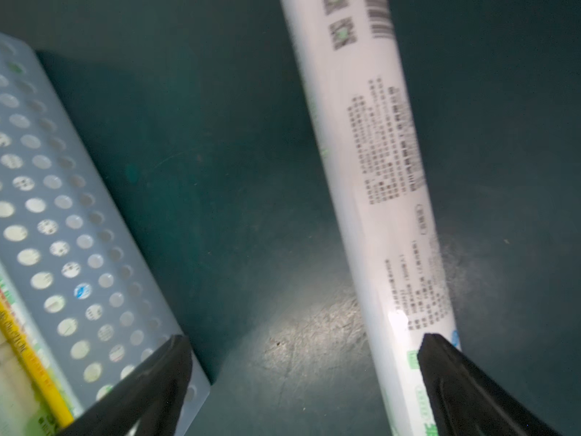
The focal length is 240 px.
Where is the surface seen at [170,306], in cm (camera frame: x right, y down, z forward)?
(-10.6, 7.3, 21.9)

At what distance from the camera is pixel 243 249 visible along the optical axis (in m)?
0.194

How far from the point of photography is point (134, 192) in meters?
0.210

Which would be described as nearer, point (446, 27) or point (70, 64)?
point (446, 27)

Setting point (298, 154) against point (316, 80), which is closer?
point (316, 80)

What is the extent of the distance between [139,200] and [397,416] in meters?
0.235

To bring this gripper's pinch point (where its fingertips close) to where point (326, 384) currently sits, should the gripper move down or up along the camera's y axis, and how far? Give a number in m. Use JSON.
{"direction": "down", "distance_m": 0.075}

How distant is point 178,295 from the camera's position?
0.708 ft

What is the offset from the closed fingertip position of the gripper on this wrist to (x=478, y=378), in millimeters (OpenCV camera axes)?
(49, -5, -22)

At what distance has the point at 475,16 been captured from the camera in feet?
0.440

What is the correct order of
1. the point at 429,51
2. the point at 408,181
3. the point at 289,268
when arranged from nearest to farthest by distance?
the point at 408,181 < the point at 429,51 < the point at 289,268

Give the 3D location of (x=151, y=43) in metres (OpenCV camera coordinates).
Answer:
(-0.104, -0.123, 0.184)

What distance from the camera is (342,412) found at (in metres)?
0.197

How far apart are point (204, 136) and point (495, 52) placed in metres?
0.191

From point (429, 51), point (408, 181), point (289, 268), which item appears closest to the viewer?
point (408, 181)

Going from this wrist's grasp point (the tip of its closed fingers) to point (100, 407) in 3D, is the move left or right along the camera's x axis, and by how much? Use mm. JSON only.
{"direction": "left", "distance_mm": 57}

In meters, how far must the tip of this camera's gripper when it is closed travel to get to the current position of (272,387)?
0.143

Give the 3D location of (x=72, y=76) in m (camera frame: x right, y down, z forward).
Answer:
(-0.182, -0.110, 0.205)

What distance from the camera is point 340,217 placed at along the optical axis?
134mm

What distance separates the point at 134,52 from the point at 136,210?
11.6cm

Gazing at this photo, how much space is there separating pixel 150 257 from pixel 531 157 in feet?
0.923

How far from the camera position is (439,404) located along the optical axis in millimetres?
80

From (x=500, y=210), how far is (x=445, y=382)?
116 millimetres

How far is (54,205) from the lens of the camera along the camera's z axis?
170mm

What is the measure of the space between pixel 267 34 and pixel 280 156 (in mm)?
75

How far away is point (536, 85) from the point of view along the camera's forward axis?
133mm

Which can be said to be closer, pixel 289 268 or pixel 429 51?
pixel 429 51
